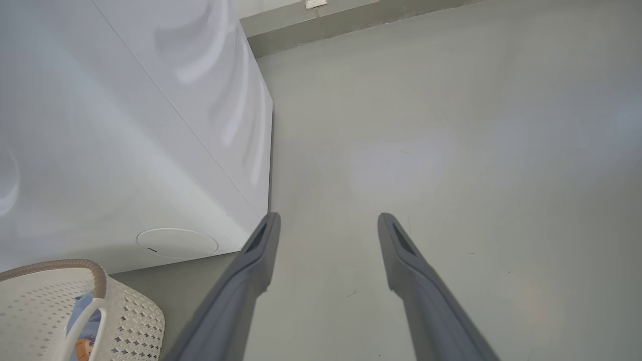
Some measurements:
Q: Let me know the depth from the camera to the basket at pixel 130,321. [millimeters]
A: Maybe 297 millimeters.
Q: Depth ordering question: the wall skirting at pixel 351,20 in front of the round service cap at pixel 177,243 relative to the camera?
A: No
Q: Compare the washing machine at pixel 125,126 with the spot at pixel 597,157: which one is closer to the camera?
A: The washing machine at pixel 125,126 is closer to the camera.
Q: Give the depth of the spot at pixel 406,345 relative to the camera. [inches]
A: Roughly 11.2 inches from the viewpoint.
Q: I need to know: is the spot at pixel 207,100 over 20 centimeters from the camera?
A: Yes
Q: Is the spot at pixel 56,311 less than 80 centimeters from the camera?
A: Yes
